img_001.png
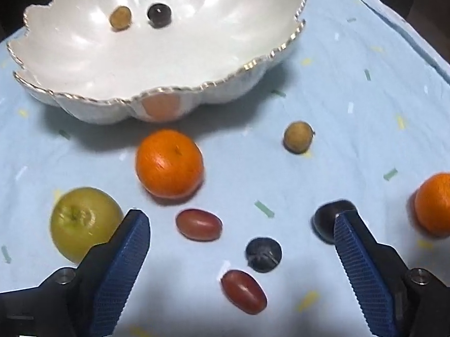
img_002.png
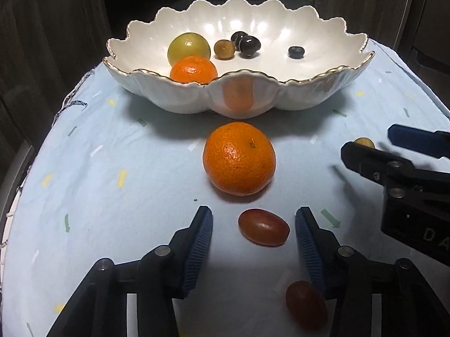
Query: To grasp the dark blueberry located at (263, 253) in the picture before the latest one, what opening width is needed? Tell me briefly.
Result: I'd say 2.1cm.
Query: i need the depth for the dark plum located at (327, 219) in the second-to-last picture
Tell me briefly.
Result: Approximately 17.7cm.
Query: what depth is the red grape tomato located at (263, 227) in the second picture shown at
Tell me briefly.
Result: Approximately 10.8cm.
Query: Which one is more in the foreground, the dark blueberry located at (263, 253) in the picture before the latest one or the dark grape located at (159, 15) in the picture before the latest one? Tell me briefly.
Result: Looks like the dark blueberry.
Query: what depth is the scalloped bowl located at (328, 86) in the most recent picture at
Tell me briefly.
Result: 13.0cm from the camera.
